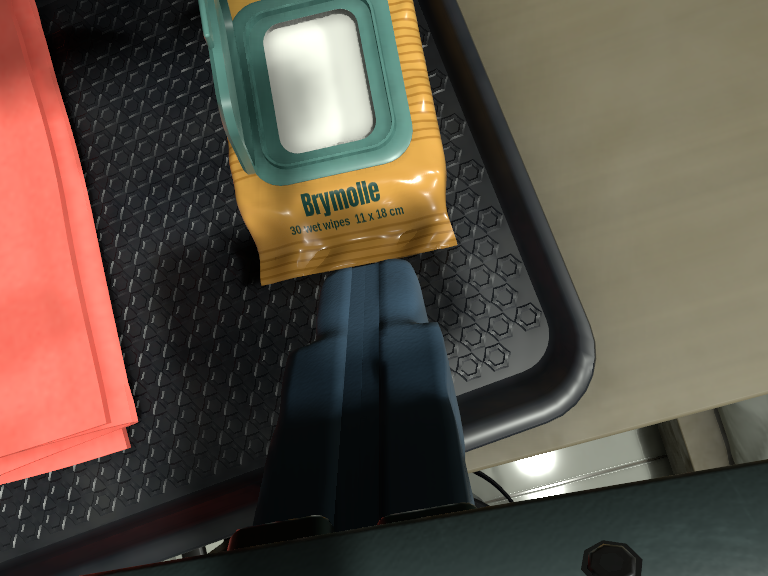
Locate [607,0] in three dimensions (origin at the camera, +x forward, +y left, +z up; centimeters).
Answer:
(30.8, -10.0, 12.9)

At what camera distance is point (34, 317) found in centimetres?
30.8

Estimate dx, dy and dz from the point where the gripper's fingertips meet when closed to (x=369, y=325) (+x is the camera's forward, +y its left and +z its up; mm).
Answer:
(-28, 1, -3)

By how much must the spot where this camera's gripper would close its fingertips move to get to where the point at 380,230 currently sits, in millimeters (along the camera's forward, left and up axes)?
(140, 0, 28)

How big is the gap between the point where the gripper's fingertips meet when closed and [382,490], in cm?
7.0

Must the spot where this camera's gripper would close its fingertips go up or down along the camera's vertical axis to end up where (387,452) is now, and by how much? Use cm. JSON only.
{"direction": "down", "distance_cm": 1.9}

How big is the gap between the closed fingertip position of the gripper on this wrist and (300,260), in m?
0.14

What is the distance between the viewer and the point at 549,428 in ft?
0.95

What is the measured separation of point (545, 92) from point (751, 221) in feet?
0.34

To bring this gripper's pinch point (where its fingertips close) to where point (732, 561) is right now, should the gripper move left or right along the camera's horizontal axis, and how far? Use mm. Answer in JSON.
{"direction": "right", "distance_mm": 29}

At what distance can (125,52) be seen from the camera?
331 mm

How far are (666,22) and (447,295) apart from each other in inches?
6.09

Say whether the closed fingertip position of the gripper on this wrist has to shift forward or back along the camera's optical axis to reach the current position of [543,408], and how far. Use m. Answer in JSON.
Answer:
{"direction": "forward", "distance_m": 0.119}

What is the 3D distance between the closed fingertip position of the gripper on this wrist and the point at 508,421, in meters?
0.14

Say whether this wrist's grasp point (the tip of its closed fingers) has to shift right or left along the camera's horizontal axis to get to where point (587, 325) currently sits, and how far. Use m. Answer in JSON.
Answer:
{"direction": "right", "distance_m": 0.083}

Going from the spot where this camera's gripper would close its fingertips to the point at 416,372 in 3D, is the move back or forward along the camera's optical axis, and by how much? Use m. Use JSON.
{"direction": "back", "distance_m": 0.045}

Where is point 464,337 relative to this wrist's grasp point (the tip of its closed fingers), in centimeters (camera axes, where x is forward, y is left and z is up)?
(14.3, -3.6, -1.8)

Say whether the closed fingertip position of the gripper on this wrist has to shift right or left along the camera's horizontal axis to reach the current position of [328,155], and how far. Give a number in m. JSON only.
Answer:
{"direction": "left", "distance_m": 0.021}

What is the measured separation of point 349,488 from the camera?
0.09 m

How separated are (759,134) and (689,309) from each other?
3.20 inches
